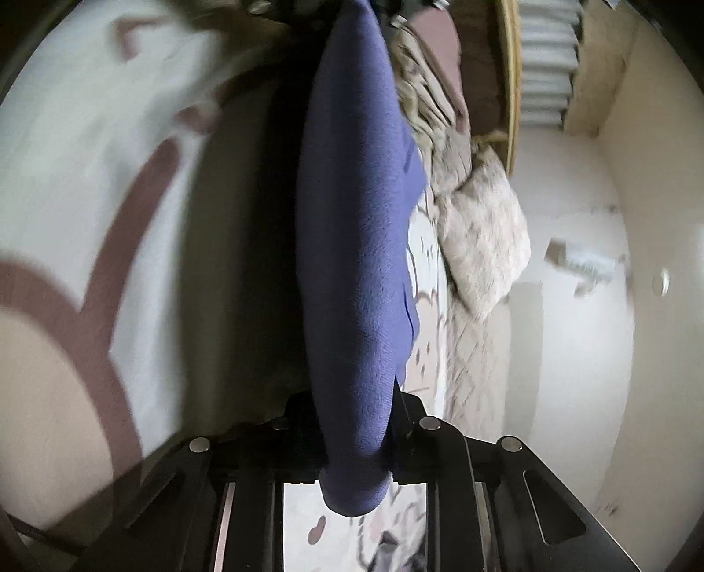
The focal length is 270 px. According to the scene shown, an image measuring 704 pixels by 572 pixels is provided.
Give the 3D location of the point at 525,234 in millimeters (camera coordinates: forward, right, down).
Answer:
(696, 528, -205)

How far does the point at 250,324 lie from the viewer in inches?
3.62

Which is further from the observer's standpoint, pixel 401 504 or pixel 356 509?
pixel 401 504

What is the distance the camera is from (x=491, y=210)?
24.29 inches

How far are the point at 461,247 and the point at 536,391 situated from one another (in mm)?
895

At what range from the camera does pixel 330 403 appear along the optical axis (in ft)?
0.26

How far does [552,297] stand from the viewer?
1.00 metres

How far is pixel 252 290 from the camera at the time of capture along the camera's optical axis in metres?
0.09

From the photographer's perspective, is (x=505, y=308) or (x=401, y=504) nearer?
(x=401, y=504)

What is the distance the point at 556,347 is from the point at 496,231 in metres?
0.78

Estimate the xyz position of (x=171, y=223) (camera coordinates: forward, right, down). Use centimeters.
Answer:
(6.2, -5.2, -2.2)

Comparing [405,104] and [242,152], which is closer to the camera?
[242,152]

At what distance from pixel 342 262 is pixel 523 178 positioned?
144.6 cm

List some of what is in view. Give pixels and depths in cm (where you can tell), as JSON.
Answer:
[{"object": "wooden headboard", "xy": [511, 79]}, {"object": "garment", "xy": [357, 229], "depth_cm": 6.9}]

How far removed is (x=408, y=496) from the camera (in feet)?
1.04

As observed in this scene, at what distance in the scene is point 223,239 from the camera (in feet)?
0.27

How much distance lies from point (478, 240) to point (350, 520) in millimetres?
658

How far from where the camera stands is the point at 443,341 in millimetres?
569
